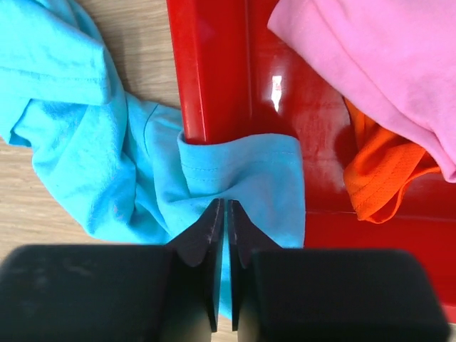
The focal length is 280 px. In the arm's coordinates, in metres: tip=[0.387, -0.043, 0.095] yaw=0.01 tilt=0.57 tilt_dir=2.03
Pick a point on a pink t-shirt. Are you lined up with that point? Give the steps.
Pink t-shirt: pixel (370, 64)
Where the gripper would land: (252, 158)
Gap right in the image ≈ 0.070 m
Gap up in the image ≈ 0.070 m
Image right, in the arm's axes = (cos(yaw), sin(yaw)) = (cos(0.01), sin(0.01)) = (1.000, 0.010)
Image up, in the arm's axes = (-sin(yaw), cos(yaw)) = (-0.010, 1.000)
Move = gap right · image right + gap up · image up = 0.070 · (1.000, 0.010) + 0.070 · (-0.010, 1.000) = (0.069, 0.071) m
Goal = tip + move = (0.387, -0.043) + (0.069, 0.071) = (0.456, 0.028) m
Distance to move = √(0.069² + 0.071²) = 0.099 m
Lined up (within 0.02 m)? 0.099 ≥ 0.02, so no
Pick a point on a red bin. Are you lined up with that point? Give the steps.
Red bin: pixel (206, 71)
Where the gripper would land: (252, 158)
Gap right in the image ≈ -0.010 m
Gap up in the image ≈ 0.066 m
Image right, in the arm's axes = (cos(yaw), sin(yaw)) = (cos(0.01), sin(0.01)) = (1.000, 0.010)
Image up, in the arm's axes = (-sin(yaw), cos(yaw)) = (-0.010, 1.000)
Move = gap right · image right + gap up · image up = -0.010 · (1.000, 0.010) + 0.066 · (-0.010, 1.000) = (-0.011, 0.066) m
Goal = tip + move = (0.387, -0.043) + (-0.011, 0.066) = (0.376, 0.023) m
Distance to move = √((-0.011)² + 0.066²) = 0.067 m
Lined up (within 0.02 m)? 0.067 ≥ 0.02, so no
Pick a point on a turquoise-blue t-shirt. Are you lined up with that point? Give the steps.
Turquoise-blue t-shirt: pixel (78, 135)
Where the gripper would land: (252, 158)
Gap right in the image ≈ -0.127 m
Gap up in the image ≈ 0.018 m
Image right, in the arm's axes = (cos(yaw), sin(yaw)) = (cos(0.01), sin(0.01)) = (1.000, 0.010)
Image up, in the arm's axes = (-sin(yaw), cos(yaw)) = (-0.010, 1.000)
Move = gap right · image right + gap up · image up = -0.127 · (1.000, 0.010) + 0.018 · (-0.010, 1.000) = (-0.127, 0.017) m
Goal = tip + move = (0.387, -0.043) + (-0.127, 0.017) = (0.260, -0.026) m
Distance to move = √((-0.127)² + 0.017²) = 0.128 m
Lined up (within 0.02 m)? 0.128 ≥ 0.02, so no
